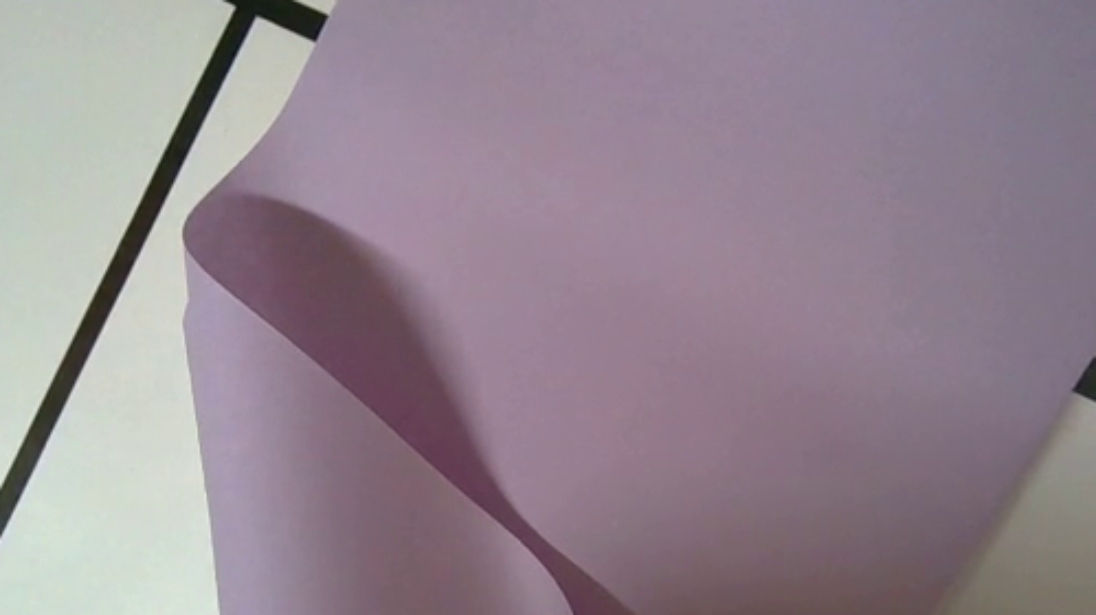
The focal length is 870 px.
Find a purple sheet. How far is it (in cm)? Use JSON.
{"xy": [684, 240], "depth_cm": 9.8}
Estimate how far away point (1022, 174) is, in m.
0.09
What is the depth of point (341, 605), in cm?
10.6
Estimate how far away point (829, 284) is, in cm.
9.3
